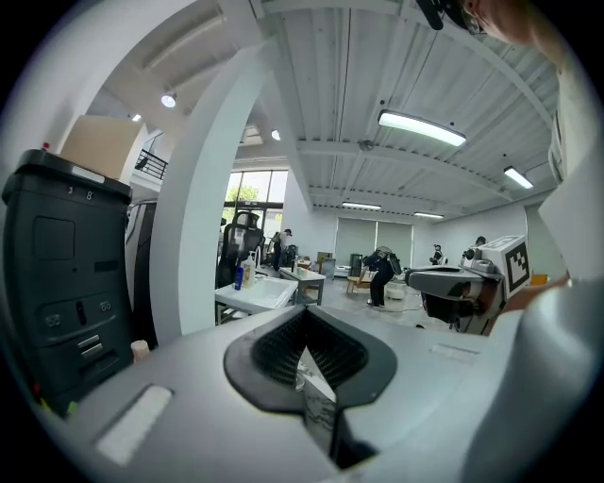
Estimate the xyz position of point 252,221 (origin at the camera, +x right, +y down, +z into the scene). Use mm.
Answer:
(-516, -167, 1388)

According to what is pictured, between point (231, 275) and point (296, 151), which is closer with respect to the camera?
point (231, 275)

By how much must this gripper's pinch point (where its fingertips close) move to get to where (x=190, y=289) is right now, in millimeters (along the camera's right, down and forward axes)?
(-441, 144, 335)

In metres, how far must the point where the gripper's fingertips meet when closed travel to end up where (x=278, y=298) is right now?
0.935

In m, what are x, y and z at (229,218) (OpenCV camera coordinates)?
(-3.329, -0.874, 6.003)

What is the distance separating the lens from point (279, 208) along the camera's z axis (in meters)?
5.801

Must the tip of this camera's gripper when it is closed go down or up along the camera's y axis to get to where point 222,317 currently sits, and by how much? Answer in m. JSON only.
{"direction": "down", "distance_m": 0.520}

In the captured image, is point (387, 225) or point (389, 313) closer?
point (389, 313)

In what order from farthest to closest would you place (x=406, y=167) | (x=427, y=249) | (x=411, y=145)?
(x=427, y=249) > (x=406, y=167) > (x=411, y=145)

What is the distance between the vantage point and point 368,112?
1350 mm

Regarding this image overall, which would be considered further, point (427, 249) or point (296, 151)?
point (427, 249)

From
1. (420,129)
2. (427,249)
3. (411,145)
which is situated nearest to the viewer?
(420,129)

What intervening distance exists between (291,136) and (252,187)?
4.876m

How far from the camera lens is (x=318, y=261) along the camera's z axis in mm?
5173

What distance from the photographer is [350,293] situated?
3.461 meters

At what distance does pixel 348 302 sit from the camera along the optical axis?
9.474ft

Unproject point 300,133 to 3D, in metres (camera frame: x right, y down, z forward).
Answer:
(-0.047, -1.584, 1.888)

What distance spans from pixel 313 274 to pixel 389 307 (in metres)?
2.014

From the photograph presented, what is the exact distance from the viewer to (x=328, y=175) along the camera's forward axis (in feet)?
10.318

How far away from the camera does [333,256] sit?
533.0 centimetres

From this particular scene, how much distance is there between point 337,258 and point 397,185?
128.70 inches

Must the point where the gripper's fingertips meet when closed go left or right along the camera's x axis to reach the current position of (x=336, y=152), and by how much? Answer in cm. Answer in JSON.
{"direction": "right", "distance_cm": 49.6}

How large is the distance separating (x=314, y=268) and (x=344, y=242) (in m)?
1.510

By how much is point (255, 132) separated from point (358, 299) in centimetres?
629.3

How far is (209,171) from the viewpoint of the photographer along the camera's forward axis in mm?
483

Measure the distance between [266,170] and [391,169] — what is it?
5.136 meters

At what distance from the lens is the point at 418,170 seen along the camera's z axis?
223.2cm
